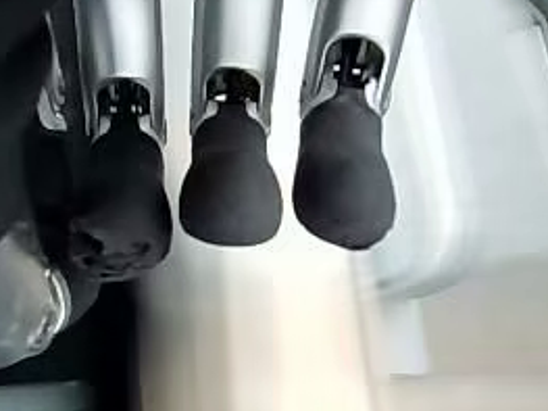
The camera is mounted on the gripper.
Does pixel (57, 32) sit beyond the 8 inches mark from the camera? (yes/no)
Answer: No
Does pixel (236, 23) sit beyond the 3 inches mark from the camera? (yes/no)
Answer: Yes
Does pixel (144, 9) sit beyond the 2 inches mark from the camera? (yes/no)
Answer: Yes
